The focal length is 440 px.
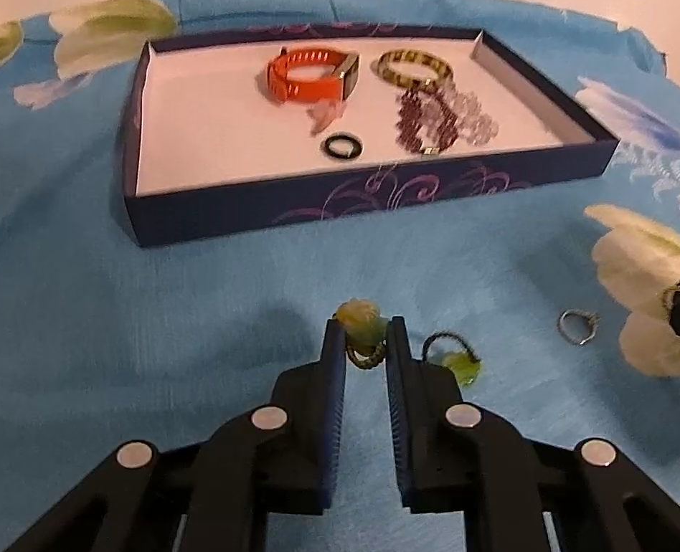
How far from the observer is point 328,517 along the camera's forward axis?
0.129m

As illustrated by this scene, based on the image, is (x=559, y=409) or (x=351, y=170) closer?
(x=559, y=409)

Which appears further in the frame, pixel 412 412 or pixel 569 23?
pixel 569 23

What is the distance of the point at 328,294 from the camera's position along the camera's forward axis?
186mm

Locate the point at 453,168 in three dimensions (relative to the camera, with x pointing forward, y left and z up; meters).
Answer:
(0.213, -0.057, 0.054)

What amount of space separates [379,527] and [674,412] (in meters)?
0.144

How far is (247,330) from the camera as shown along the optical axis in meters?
0.171

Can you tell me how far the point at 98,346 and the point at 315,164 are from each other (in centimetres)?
14.9

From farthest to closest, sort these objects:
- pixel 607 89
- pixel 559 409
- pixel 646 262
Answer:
pixel 607 89, pixel 646 262, pixel 559 409

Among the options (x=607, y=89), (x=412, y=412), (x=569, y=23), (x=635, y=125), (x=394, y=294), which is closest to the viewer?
(x=412, y=412)

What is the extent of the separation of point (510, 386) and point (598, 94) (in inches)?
13.87

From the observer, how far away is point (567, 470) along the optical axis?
2.81 inches

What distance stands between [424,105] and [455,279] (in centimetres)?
15.3

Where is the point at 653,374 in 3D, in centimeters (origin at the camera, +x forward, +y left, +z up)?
(16.9, -14.7, -5.2)

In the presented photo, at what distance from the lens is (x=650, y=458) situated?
0.142 metres

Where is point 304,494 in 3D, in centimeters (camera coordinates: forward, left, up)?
(7.3, 0.7, -4.0)

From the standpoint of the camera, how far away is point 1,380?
0.137 m

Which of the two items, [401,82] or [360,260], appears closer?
[360,260]

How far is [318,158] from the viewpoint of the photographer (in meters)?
0.242

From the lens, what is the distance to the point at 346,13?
0.364 meters

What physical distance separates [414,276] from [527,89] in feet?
0.741

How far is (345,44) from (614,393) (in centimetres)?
31.3

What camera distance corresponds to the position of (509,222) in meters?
0.226
